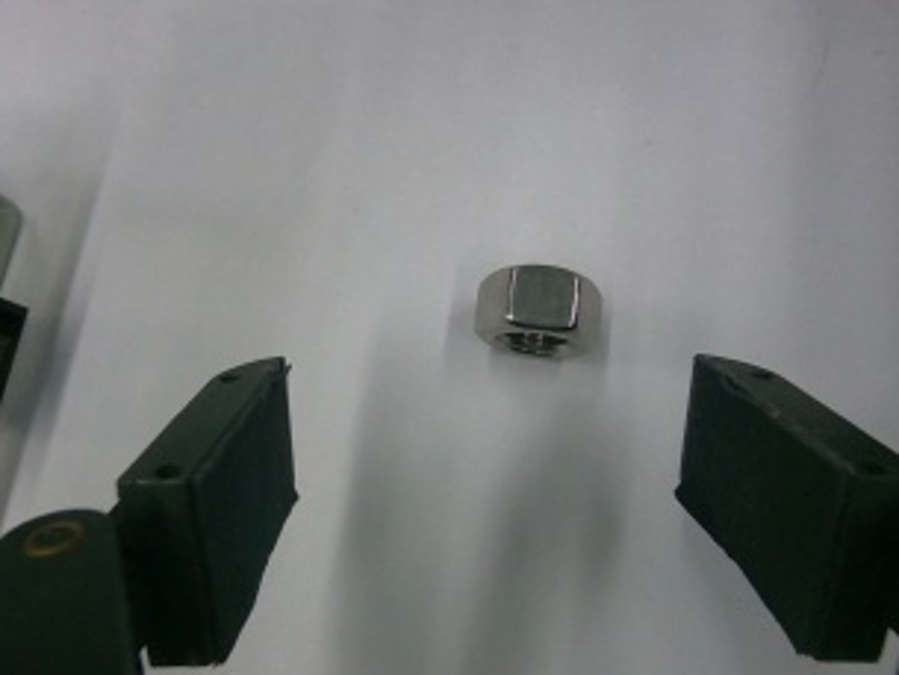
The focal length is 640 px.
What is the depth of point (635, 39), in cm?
15.0
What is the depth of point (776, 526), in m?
0.08
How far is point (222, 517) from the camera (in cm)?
7.2
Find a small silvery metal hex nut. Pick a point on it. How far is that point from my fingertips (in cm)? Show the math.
Where the fingertips would meet: at (493, 396), depth ≈ 11.4 cm
Small silvery metal hex nut: at (540, 302), depth ≈ 11.3 cm
Forward = object depth − fingertip depth = 11.3 − 11.4 = -0.1 cm
Right of the fingertips ≈ 0.8 cm
Down from the fingertips ≈ -1.7 cm
Total distance = √(forward² + right² + down²) = √((-0.1)² + 0.8² + (-1.7)²) = 1.9 cm
